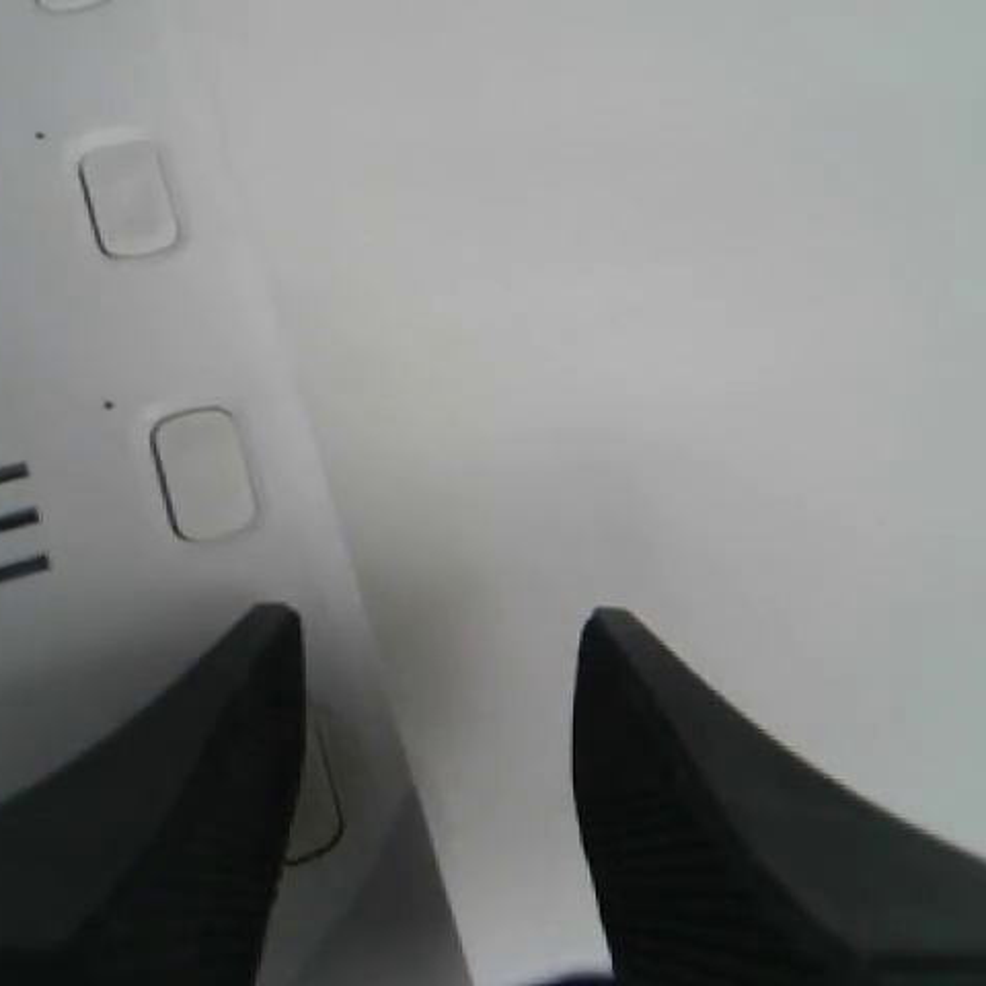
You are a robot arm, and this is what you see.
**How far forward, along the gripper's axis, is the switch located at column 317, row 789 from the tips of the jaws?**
Roughly 0.7 centimeters.

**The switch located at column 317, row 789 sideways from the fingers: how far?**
1.6 centimeters left, roughly.

